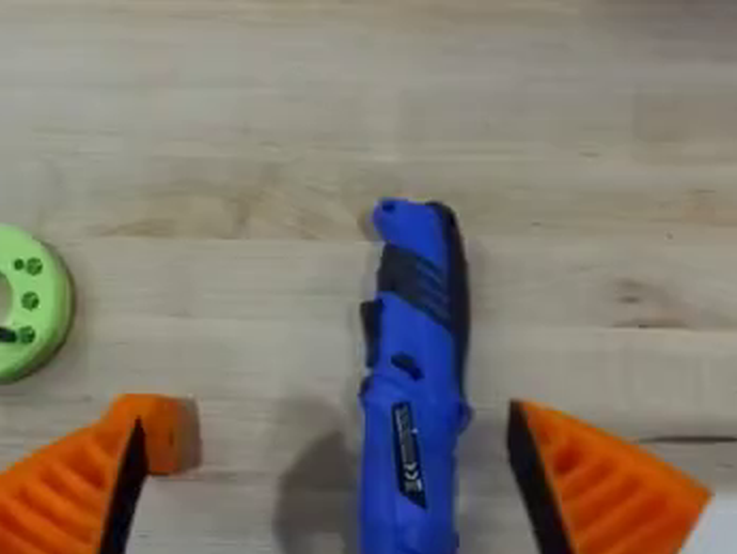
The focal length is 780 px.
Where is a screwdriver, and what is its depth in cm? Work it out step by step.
Location: (417, 313)
Edges: (364, 426), (464, 426)
Size in the image = 464 − 364 = 100 px
Real size ≈ 4.9 cm
Depth = focal length × real size ÷ size in the image = 780 × 4.9 ÷ 100 = 38.2 cm
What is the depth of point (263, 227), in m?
0.438
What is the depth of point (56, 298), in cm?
42.1
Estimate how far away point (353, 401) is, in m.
0.421
